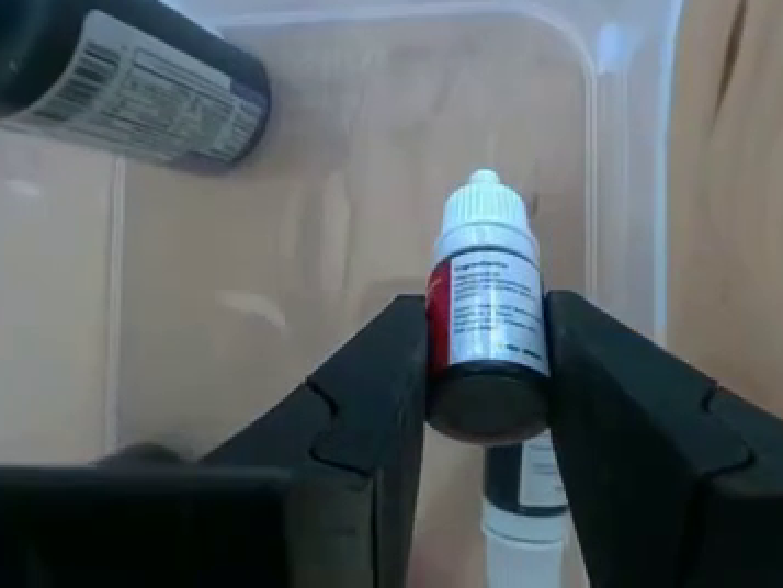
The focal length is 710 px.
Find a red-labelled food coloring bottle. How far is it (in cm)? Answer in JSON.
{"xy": [490, 367], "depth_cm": 9.3}
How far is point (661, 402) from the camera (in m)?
0.069
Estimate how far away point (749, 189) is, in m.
0.152
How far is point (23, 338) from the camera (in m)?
0.189
